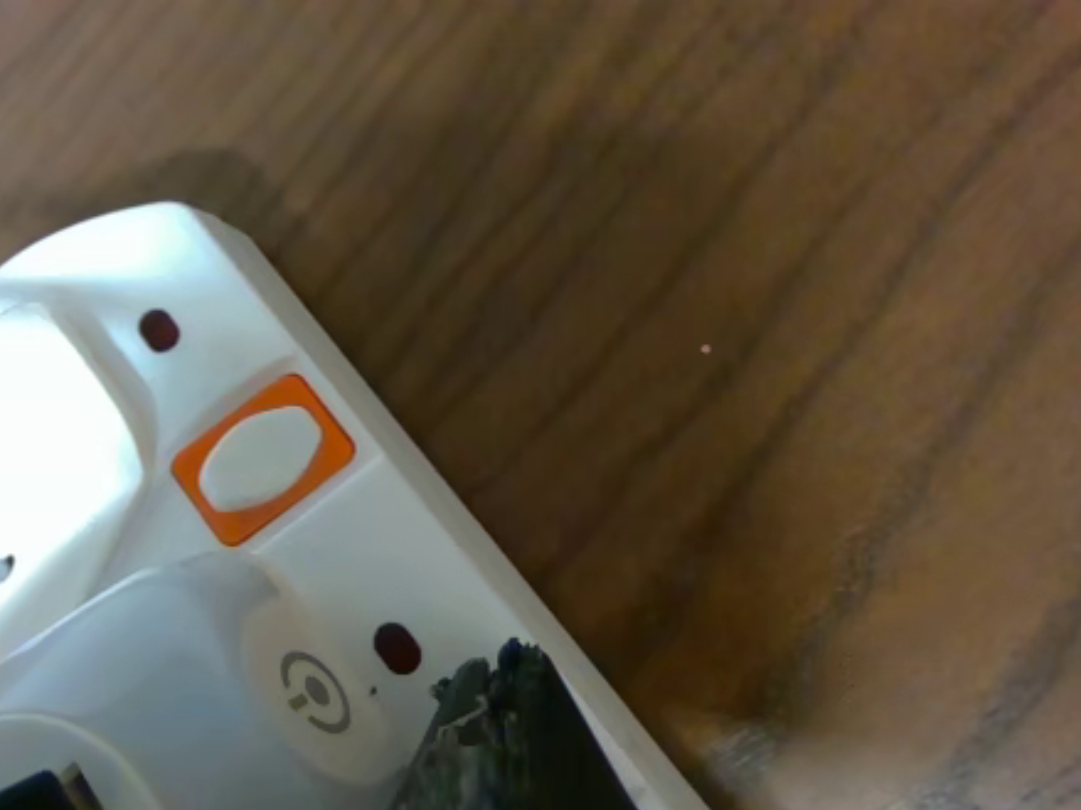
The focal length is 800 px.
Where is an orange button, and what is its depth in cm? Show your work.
Pixel: (237, 525)
Opposite edges: (198, 507), (326, 411)
Size in the image = √((326 - 198)² + (507 - 411)²) = 160 px
True size ≈ 2.1 cm
Depth = focal length · true size / size in the image = 800 · 2.1 / 160 = 10.5 cm
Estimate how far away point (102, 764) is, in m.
0.070
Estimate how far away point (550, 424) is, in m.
0.118
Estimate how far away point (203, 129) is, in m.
0.136
